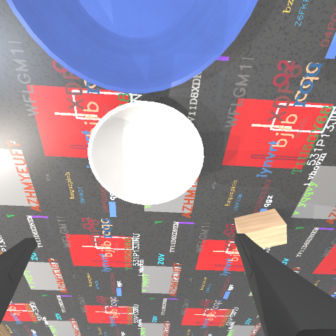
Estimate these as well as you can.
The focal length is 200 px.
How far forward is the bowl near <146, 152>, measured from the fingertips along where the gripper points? The bowl near <146, 152>: 9.9 centimetres.
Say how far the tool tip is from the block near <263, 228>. The fingertips are 16.8 centimetres from the block near <263, 228>.
